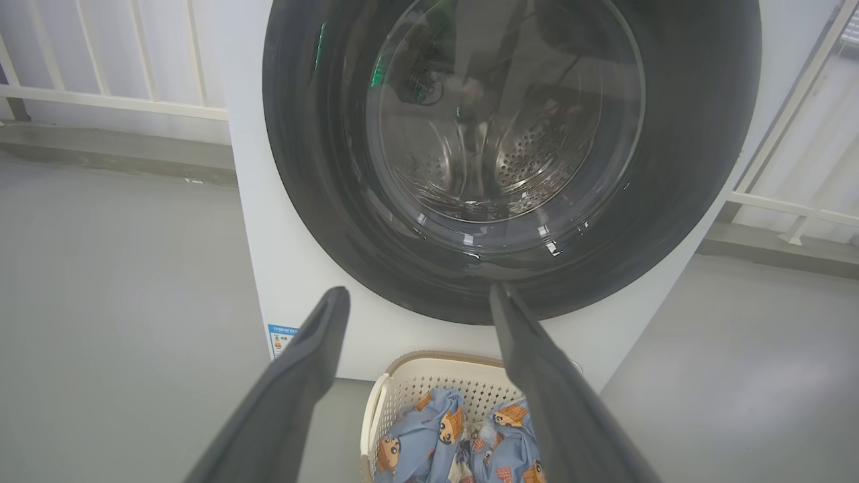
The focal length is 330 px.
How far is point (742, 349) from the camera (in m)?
0.86
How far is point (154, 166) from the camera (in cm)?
121.6
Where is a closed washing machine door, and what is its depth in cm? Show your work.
Position in the image: (691, 167)
Opposite edges: (275, 162), (734, 162)
Span in pixels = 734 - 275 = 459 px
True span ~ 48.8 cm
Distance = focal length * true span / span in pixels = 330 * 48.8 / 459 = 35.1 cm
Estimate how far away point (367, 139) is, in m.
0.38
